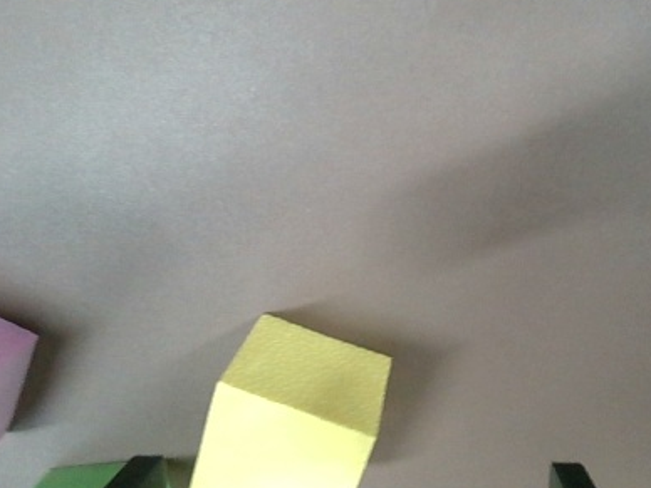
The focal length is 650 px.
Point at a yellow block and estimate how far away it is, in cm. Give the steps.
Pixel: (291, 428)
Endpoints: (211, 409), (366, 462)
Size in pixels = sqrt((366 - 211)**2 + (462 - 409)**2) = 164 px
Real size ~ 6.0 cm
Depth = focal length * real size / size in pixels = 650 * 6.0 / 164 = 23.8 cm
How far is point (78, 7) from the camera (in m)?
0.249
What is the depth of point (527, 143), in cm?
25.6
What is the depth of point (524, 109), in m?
0.252
